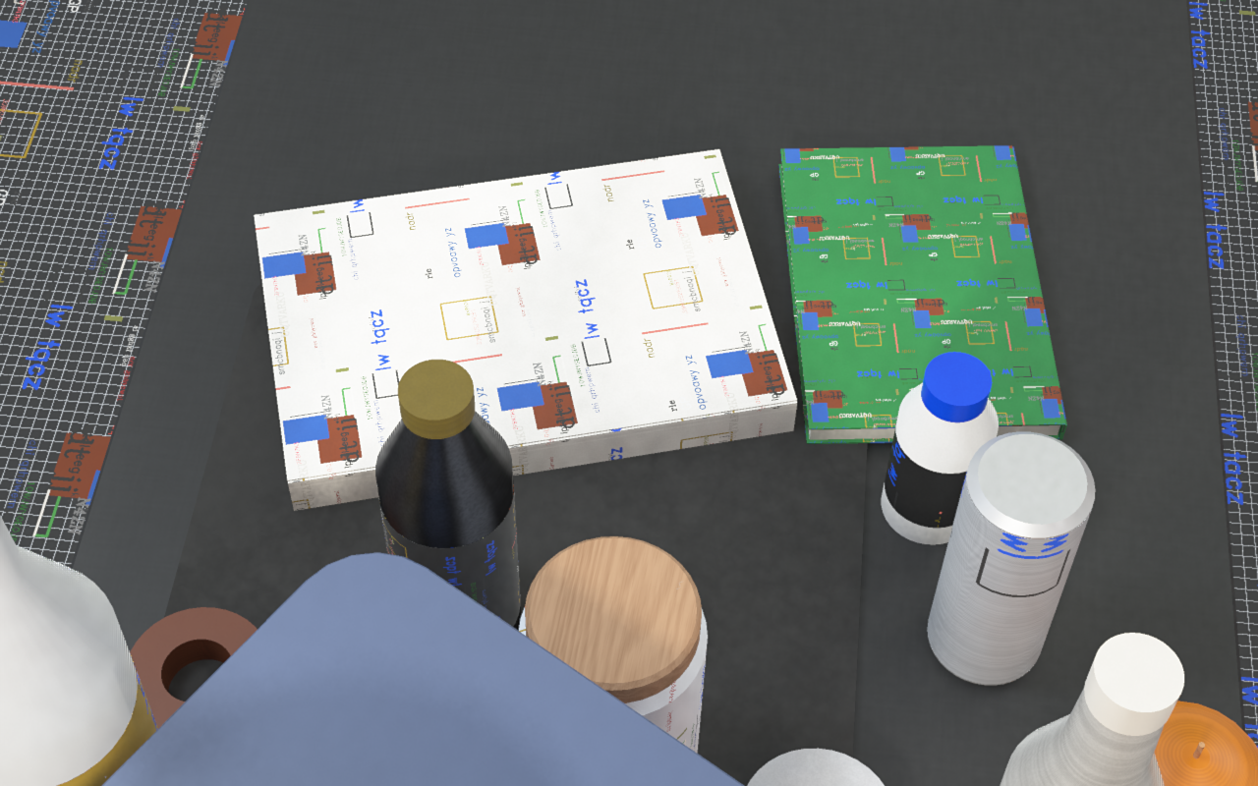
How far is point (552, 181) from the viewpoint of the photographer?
108.6 cm

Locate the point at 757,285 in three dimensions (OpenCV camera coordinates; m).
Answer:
(0.065, -0.055, 1.046)

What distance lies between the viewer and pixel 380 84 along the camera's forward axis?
45.85 inches

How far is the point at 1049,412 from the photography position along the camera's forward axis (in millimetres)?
1015

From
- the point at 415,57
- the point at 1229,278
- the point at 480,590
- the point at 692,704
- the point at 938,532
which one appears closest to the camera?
the point at 692,704

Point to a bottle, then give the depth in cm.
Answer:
(937,446), 92.9 cm

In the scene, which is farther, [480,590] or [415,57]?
[415,57]

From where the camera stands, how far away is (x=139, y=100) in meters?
2.381

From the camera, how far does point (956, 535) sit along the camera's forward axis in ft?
2.882

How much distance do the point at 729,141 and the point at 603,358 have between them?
187 millimetres

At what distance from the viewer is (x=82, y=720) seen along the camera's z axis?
0.723 meters

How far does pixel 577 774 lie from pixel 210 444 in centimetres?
36.6

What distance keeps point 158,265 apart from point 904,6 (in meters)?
1.232

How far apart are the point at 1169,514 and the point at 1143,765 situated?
11.98 inches

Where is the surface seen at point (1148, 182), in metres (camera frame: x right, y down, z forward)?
(0.285, -0.115, 1.128)

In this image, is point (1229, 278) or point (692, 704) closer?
point (692, 704)

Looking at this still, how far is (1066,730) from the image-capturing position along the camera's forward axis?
725 mm

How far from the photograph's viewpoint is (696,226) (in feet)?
3.505
